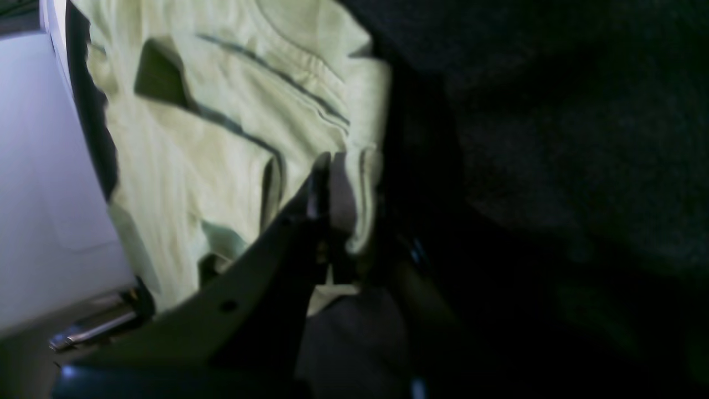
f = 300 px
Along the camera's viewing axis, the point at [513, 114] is 7.3 centimeters out.
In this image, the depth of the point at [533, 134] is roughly 7.1 centimeters.
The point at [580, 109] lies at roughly 6.4 centimeters from the camera.
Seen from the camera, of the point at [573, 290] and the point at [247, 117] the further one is the point at [247, 117].
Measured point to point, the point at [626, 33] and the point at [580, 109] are 1.5 centimeters apart.
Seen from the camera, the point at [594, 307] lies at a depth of 7.3 centimeters.
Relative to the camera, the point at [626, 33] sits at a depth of 5.6 centimeters.
